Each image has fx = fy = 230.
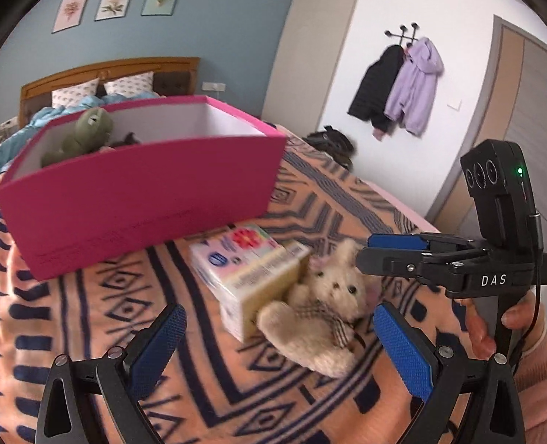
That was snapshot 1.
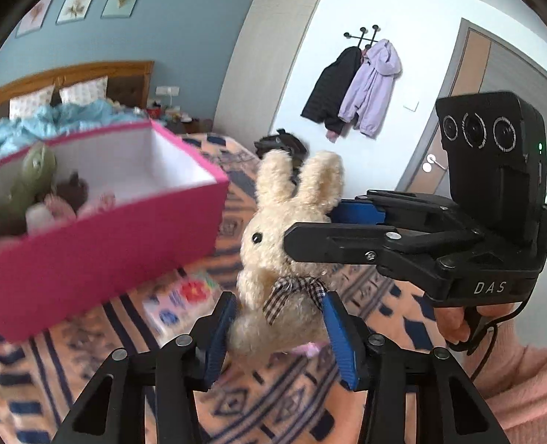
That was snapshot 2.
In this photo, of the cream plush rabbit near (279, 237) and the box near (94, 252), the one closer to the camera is the cream plush rabbit.
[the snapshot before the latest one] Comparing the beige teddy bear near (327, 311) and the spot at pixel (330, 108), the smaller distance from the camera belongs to the beige teddy bear near (327, 311).
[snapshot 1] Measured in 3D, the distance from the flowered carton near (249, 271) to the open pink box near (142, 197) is 11.2 centimeters.
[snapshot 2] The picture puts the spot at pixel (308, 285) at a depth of 11.1 centimeters.
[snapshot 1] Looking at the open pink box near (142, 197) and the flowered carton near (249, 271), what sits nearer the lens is the flowered carton.
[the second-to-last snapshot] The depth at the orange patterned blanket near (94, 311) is 13.3 centimeters.
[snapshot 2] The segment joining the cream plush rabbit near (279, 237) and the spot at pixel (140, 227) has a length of 13.0 centimeters.
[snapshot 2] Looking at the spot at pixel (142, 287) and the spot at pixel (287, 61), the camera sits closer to the spot at pixel (142, 287).
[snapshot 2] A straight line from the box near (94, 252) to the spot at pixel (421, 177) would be 153.9 centimeters long.
